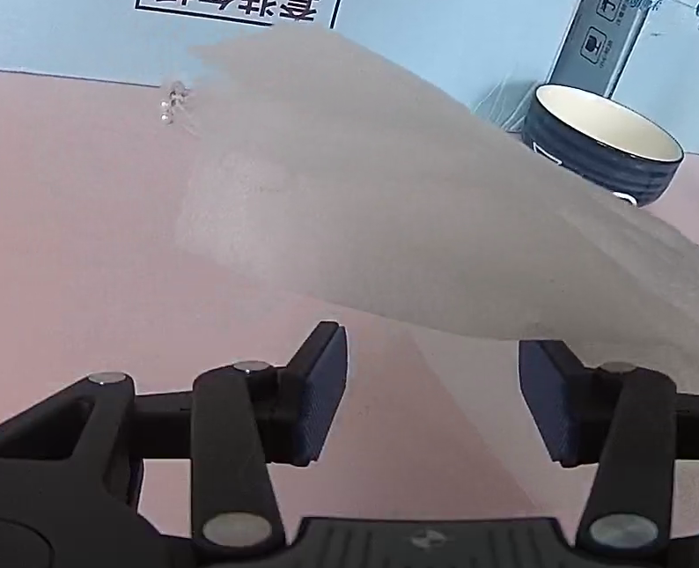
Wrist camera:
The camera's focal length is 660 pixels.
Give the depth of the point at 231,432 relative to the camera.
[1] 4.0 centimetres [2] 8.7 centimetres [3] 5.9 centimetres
[2]
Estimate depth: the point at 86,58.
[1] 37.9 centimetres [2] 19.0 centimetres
[1]
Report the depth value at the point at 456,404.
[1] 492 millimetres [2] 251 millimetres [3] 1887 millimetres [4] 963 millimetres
[2]
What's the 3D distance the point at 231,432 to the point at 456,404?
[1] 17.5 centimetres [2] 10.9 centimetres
[1]
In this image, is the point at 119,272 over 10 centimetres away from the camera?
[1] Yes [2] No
[1]
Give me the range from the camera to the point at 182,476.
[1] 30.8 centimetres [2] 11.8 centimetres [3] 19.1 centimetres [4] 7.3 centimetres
[3]
